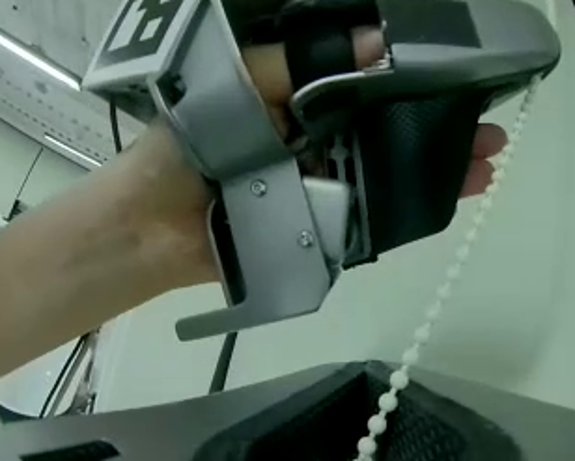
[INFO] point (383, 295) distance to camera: 0.313 metres
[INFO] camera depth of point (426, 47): 0.079 metres
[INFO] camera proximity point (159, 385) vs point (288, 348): Point (288, 348)
